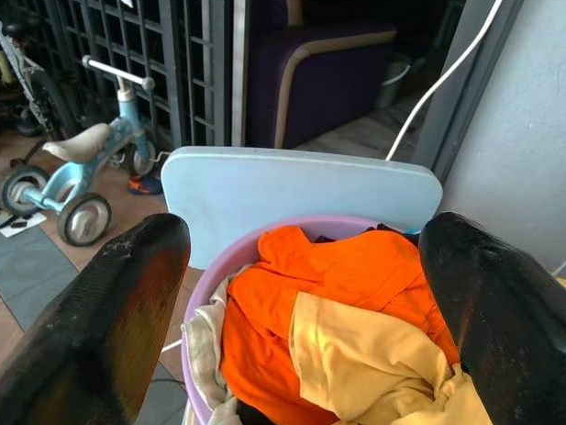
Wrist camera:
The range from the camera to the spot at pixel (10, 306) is 100 cm.
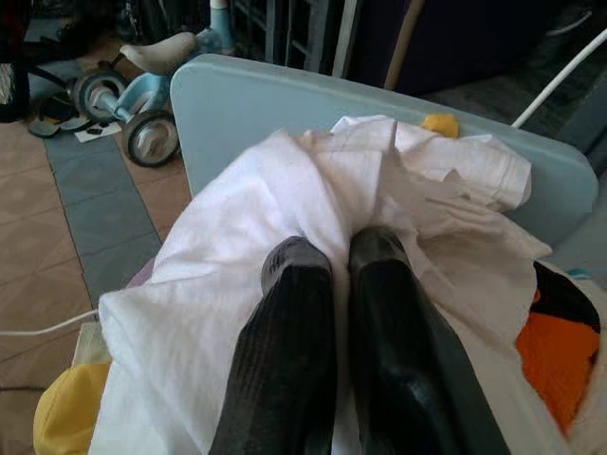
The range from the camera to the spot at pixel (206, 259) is 11 cm.
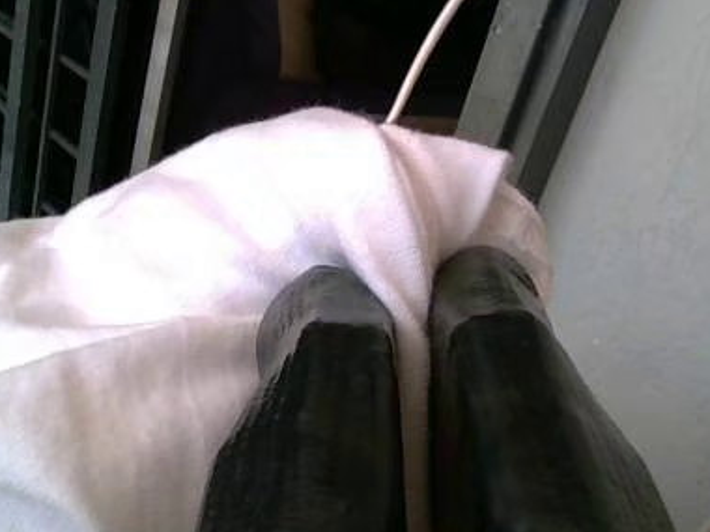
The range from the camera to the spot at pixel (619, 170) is 67 cm.
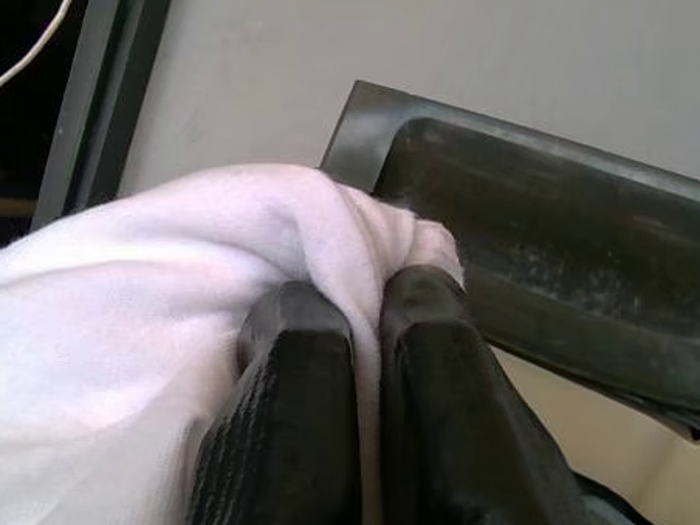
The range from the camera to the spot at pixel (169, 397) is 8 cm.
